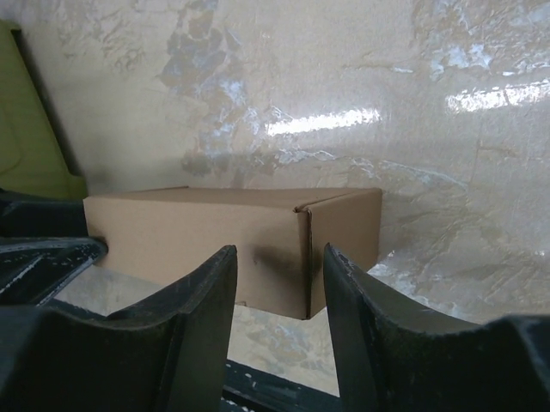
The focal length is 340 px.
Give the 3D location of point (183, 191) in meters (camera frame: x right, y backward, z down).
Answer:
(-0.075, -0.260, -0.015)

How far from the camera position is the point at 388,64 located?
20.0cm

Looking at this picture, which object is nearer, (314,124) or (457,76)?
(457,76)

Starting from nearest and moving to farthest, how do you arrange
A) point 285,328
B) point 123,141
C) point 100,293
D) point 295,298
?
point 295,298 → point 285,328 → point 123,141 → point 100,293

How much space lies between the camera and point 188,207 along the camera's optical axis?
0.583ft

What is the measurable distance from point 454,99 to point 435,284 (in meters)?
0.107

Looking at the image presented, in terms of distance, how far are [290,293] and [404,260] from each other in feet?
0.317

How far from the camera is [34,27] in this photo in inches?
17.16

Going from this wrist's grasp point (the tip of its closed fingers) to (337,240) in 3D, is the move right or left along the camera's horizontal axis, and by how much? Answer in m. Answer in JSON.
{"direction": "right", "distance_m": 0.028}

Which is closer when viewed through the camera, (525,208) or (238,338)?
(525,208)

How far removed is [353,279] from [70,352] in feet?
0.254

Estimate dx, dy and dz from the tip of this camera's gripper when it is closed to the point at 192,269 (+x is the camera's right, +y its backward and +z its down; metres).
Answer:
(-0.048, -0.035, 0.014)

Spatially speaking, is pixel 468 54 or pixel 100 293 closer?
pixel 468 54

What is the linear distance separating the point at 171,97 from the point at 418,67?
8.47 inches

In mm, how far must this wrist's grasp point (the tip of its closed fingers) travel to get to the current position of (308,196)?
41

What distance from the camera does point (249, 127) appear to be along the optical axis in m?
0.264

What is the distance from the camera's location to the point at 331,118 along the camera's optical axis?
22.5 cm

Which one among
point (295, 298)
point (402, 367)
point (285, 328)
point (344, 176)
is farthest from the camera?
point (285, 328)

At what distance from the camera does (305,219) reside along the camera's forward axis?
0.142 metres

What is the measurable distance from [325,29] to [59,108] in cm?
37.6

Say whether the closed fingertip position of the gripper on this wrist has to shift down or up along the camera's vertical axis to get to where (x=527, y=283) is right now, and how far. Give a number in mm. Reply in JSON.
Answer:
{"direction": "down", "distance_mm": 20}

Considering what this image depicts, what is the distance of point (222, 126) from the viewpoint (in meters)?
0.279

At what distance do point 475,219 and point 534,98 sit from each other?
66 mm

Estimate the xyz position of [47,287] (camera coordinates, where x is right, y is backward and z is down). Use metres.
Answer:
(-0.156, -0.223, 0.051)

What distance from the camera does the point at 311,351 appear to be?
0.261m

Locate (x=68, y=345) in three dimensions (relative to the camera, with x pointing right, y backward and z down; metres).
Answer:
(-0.024, -0.038, 0.015)

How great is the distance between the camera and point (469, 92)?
0.179 m
